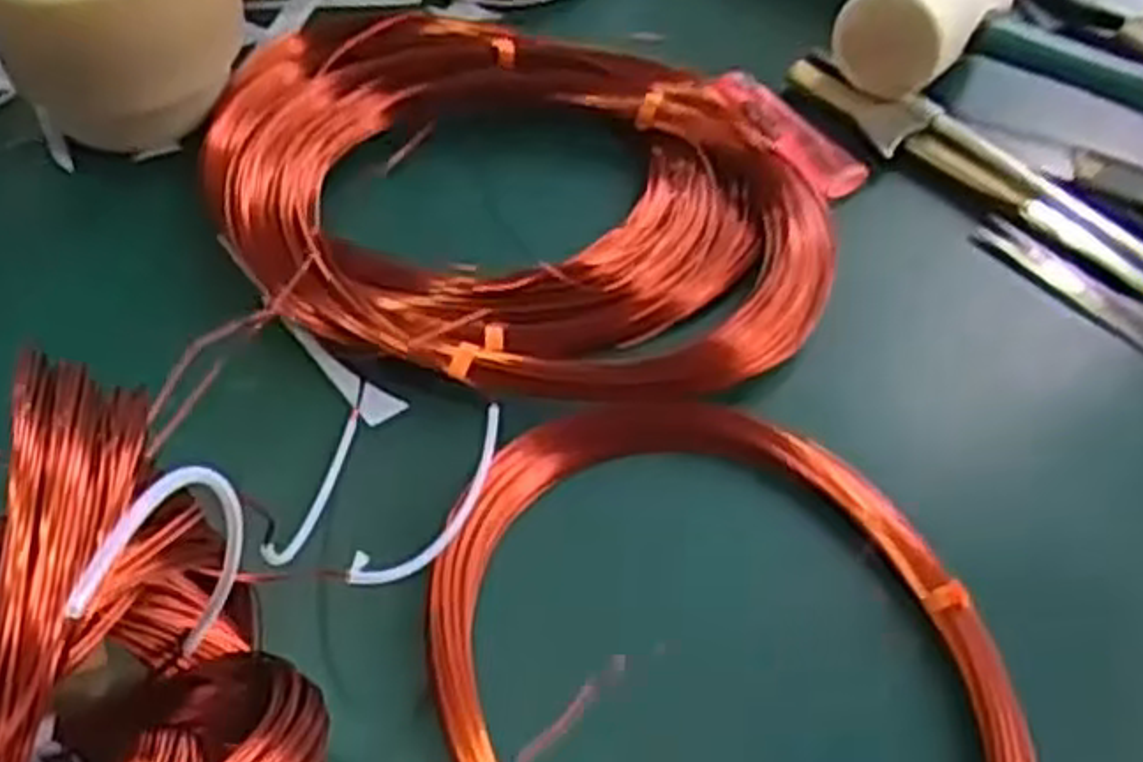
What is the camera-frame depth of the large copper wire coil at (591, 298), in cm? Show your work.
Opposite edges: (201, 143), (831, 282)
True size across the line of sight ≈ 25.3 cm
Apparent size = √((831 − 201)² + (282 − 143)²) = 645 px
Focal length ≈ 1180 px
Distance from the camera = focal length × true size / apparent size = 1180 × 25.3 / 645 = 46.3 cm
